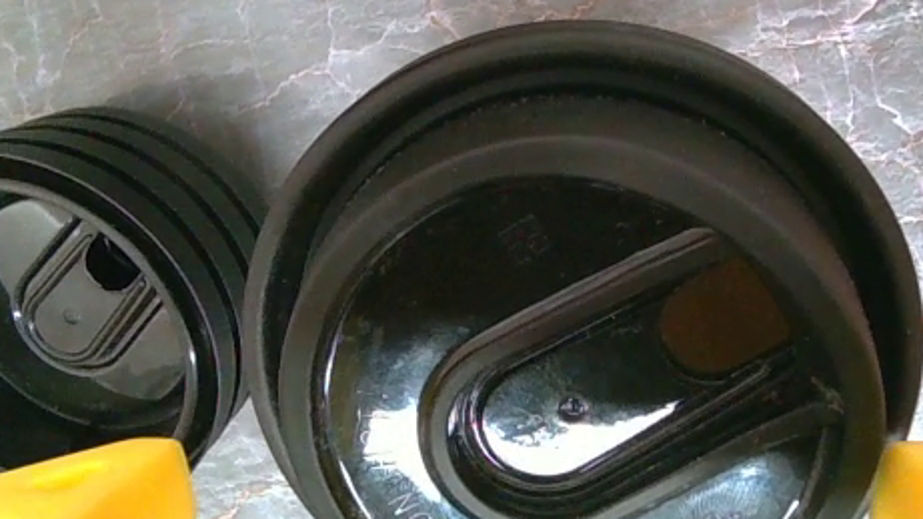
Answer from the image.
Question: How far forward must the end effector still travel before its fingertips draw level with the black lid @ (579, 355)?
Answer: 0.7 cm

